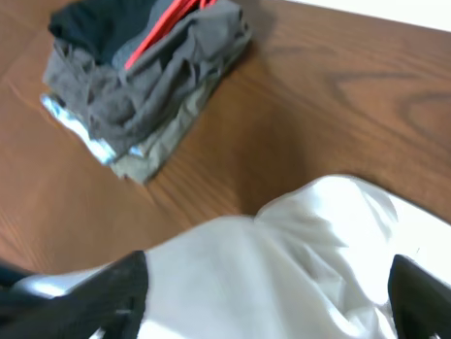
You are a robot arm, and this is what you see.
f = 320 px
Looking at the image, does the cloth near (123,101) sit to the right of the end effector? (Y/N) N
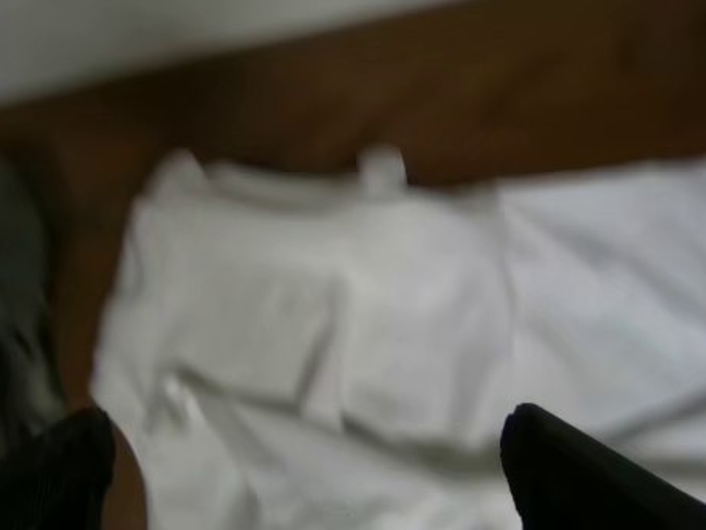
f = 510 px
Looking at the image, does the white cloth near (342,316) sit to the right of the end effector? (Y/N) Y
